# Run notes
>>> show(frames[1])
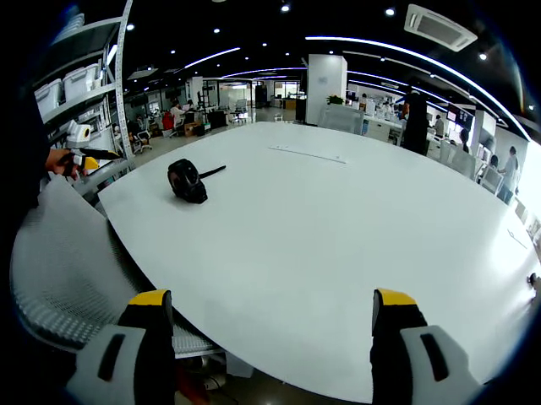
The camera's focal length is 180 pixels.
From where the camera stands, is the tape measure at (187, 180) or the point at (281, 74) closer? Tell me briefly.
Looks like the tape measure at (187, 180).
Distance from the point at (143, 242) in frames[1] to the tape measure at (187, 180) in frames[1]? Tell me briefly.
About 15 cm apart.
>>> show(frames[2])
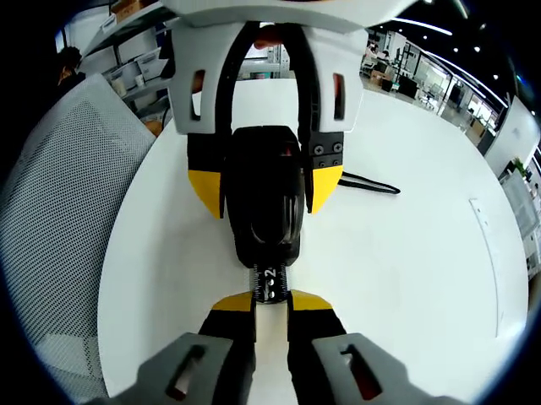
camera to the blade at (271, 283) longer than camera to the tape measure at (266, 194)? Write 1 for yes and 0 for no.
1
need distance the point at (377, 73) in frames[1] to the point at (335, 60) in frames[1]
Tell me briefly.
Estimated: 171 cm.
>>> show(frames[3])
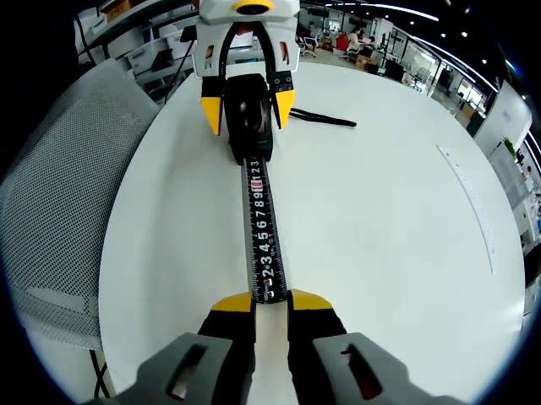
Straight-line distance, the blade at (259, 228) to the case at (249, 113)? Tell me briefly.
Approximately 10 cm.
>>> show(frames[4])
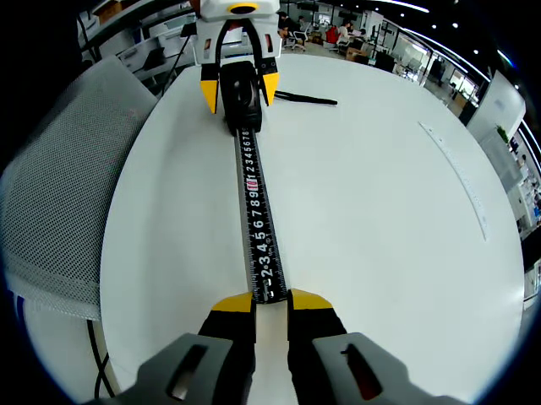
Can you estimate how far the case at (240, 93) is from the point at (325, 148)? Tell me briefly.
That's roughly 12 cm.
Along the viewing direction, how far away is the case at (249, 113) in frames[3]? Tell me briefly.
Its depth is about 15 cm.
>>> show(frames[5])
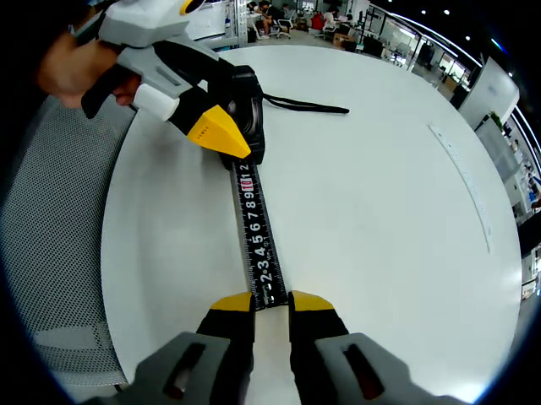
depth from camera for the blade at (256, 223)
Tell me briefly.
It's about 13 cm away.
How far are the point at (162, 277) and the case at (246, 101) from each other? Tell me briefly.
The distance is about 16 cm.
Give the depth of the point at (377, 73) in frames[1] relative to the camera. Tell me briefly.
Approximately 411 cm.
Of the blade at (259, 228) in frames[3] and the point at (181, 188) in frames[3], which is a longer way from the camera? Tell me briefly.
That would be the point at (181, 188) in frames[3].
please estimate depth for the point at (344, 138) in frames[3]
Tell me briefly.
Somewhere near 22 cm.
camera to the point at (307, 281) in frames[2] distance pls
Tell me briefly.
I'd estimate 13 cm.
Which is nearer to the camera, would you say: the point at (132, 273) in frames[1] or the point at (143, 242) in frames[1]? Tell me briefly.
That's the point at (132, 273) in frames[1].
